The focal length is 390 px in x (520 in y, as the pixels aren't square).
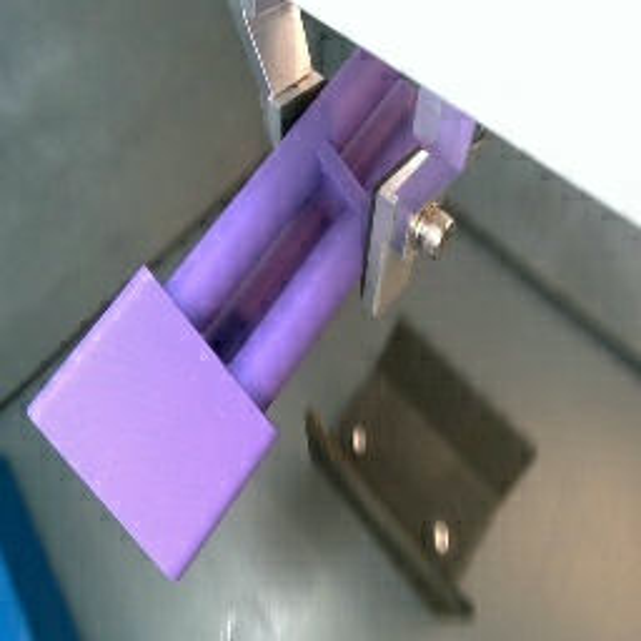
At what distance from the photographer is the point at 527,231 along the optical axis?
13.69 inches

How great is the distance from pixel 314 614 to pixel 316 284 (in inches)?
8.26

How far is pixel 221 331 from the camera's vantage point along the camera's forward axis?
0.141m

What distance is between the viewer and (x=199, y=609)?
10.62 inches

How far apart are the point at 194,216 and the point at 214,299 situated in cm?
29.0

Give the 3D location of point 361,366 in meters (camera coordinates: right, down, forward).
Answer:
(0.041, 0.028, 0.333)

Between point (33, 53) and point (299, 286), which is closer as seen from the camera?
point (299, 286)

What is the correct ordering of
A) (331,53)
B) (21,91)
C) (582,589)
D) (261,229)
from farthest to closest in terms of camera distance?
(331,53) > (21,91) > (582,589) > (261,229)

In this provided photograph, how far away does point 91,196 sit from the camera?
13.49 inches

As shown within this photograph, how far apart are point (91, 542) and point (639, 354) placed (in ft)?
1.457

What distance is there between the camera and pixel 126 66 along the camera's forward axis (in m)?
0.345

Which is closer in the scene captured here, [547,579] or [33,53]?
[547,579]

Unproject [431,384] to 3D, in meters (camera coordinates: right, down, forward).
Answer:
(0.090, 0.035, 0.298)

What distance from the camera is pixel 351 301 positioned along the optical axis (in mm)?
357

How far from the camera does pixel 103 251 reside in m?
0.353

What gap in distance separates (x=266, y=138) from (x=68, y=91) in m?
0.181

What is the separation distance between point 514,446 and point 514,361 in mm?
77

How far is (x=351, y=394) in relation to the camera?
32.4 cm

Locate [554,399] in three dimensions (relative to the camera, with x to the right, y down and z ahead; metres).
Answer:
(0.195, 0.046, 0.314)

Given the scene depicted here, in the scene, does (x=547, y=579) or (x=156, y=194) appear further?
(x=156, y=194)

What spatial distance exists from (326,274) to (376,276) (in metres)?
0.017

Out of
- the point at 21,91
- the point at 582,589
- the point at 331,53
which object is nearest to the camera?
the point at 582,589

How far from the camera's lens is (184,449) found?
0.369ft
